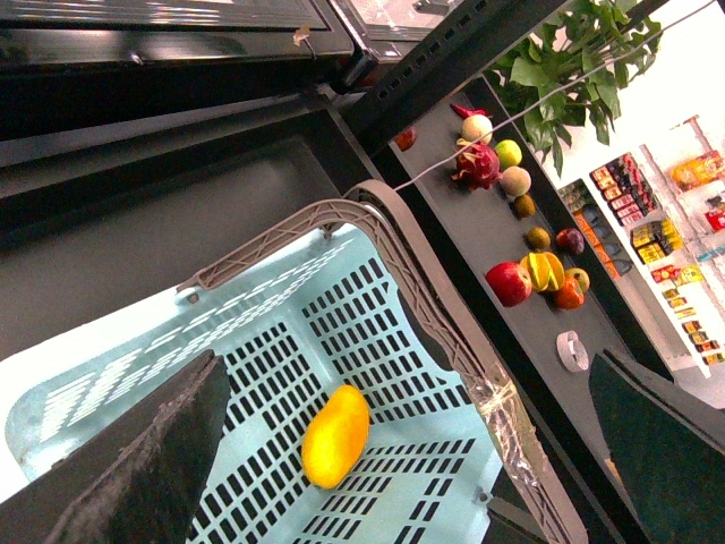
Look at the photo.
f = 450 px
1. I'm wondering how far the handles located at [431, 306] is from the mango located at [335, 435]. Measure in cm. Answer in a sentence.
The estimated distance from the handles located at [431, 306] to the mango located at [335, 435] is 30.7 cm.
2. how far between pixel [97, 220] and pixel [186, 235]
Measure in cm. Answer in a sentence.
The vector from pixel [97, 220] to pixel [186, 235] has a length of 9.6 cm.
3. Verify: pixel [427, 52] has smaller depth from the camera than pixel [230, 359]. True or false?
False
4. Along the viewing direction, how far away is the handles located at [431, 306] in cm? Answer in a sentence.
Seen from the camera, the handles located at [431, 306] lie at a depth of 25.3 cm.
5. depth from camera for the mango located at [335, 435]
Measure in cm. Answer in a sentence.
From the lens, the mango located at [335, 435] is about 50.6 cm away.
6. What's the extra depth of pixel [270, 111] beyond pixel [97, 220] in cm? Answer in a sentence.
Along the optical axis, pixel [270, 111] lies beyond pixel [97, 220] by 14.9 cm.
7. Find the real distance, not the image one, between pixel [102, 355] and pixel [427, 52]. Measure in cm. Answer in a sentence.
Between pixel [102, 355] and pixel [427, 52], the distance is 57.2 cm.
